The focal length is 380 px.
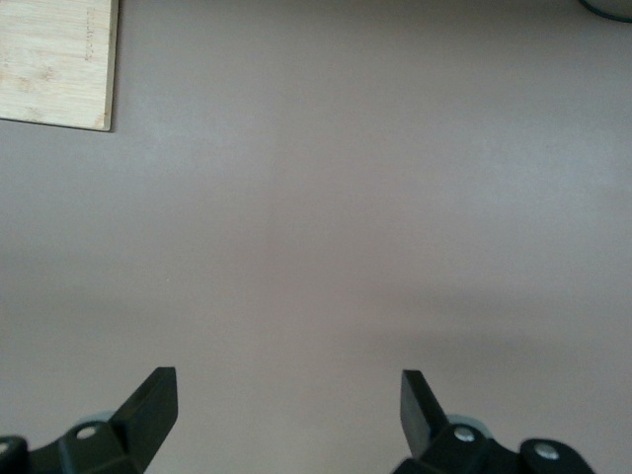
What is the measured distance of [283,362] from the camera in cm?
56.9

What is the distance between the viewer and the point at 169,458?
587mm

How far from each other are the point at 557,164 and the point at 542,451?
545 mm

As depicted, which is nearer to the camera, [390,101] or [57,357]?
[390,101]

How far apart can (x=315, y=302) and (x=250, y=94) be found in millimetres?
308

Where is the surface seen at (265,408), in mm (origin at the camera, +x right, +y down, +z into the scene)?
(-81, 258, 577)

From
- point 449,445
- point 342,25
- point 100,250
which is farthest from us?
point 100,250

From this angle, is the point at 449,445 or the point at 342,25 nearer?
the point at 449,445

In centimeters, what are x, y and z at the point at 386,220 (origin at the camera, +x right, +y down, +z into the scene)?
(9.7, -2.5, 54.5)

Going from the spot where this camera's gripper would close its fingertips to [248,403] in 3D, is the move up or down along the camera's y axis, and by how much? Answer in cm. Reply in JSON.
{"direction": "down", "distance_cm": 19.0}

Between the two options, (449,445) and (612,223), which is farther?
(612,223)

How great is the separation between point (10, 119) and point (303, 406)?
1.923ft

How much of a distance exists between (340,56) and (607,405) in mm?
648

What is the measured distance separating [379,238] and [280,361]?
0.23 metres

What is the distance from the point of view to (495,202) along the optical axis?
1.777 ft

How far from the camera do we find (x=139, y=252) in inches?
21.72

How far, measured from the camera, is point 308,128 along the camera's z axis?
20.92 inches

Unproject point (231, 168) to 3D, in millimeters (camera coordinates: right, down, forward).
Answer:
(-122, -99, 538)

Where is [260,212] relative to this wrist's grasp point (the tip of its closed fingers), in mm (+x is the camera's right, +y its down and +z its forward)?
(-72, -96, 381)

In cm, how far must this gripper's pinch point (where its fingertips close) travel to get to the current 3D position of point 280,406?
45.9

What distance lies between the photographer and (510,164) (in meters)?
0.54

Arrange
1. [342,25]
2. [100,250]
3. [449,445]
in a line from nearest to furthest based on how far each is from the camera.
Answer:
[449,445]
[342,25]
[100,250]

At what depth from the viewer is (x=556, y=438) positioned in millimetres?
579

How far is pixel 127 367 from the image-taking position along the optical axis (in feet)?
1.87

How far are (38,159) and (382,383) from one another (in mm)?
595

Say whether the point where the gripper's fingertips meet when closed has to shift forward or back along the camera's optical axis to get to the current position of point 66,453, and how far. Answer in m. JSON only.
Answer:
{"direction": "back", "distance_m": 0.064}

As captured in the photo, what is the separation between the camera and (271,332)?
56.4 centimetres
